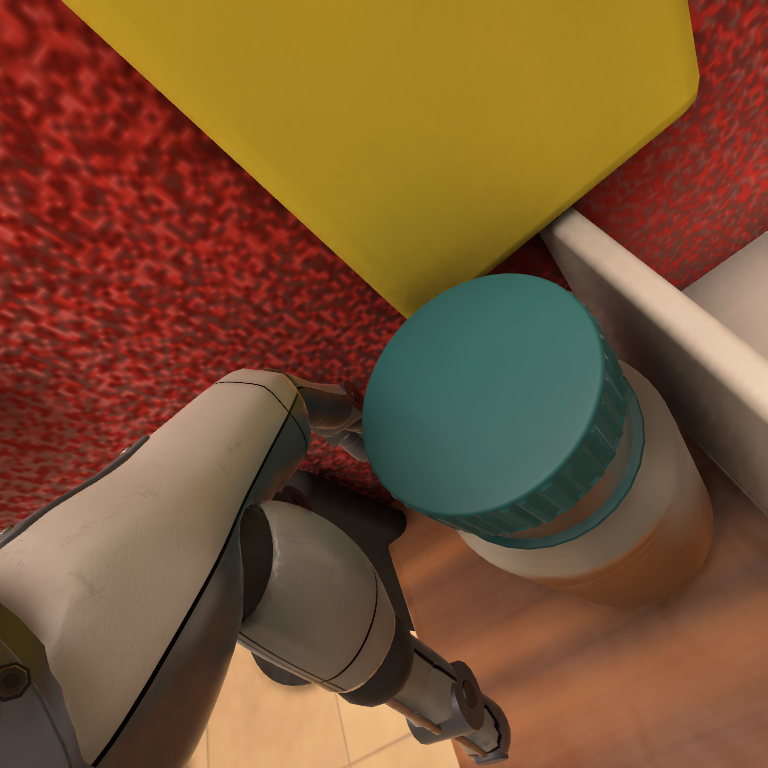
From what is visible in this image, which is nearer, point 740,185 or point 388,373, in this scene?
point 388,373

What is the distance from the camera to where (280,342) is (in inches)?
8.23

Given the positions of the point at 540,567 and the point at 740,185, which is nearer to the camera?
the point at 540,567

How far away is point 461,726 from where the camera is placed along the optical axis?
0.411 feet

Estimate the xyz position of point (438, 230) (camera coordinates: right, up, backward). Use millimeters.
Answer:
(19, 53, -165)

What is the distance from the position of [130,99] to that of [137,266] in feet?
0.175

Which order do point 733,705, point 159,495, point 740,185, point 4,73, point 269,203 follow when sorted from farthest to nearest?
point 740,185, point 733,705, point 269,203, point 4,73, point 159,495

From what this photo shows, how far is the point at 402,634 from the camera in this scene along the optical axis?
117 mm

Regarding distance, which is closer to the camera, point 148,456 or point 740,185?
point 148,456

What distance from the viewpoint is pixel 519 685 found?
23.9cm

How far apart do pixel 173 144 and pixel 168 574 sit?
0.423ft

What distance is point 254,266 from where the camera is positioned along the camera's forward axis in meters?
0.181

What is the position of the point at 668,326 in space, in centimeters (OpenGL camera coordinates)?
(8.4, 1.7, -14.1)

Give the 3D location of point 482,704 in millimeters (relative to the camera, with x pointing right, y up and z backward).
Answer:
(28, -91, -135)

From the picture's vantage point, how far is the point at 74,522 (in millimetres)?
74

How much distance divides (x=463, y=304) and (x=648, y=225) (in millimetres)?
134

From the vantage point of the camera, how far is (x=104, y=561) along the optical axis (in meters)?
0.069

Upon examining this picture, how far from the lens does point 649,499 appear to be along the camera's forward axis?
0.146 meters

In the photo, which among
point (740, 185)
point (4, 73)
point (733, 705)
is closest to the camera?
point (4, 73)

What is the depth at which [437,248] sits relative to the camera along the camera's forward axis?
0.556 ft

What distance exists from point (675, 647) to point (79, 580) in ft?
0.785

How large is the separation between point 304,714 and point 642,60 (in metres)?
1.339

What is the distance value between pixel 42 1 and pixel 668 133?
214 millimetres
